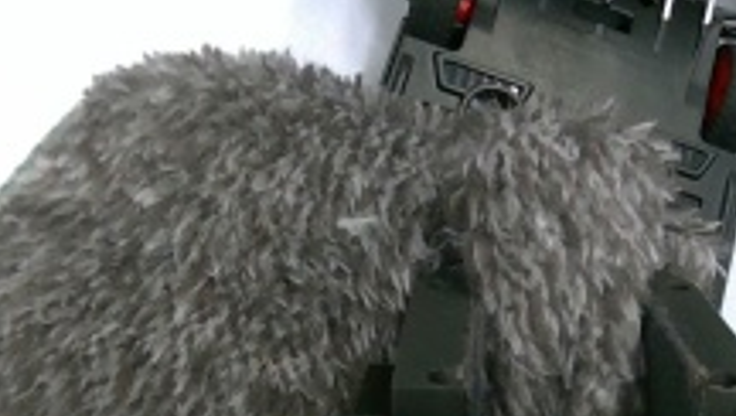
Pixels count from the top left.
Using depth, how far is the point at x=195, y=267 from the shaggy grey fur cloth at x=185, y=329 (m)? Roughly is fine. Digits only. 0.01
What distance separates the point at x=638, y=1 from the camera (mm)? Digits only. 158
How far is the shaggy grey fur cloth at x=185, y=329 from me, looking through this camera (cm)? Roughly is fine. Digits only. 10
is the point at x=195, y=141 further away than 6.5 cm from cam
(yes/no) Yes.
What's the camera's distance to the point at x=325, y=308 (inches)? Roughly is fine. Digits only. 4
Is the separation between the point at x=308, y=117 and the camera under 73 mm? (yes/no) No.
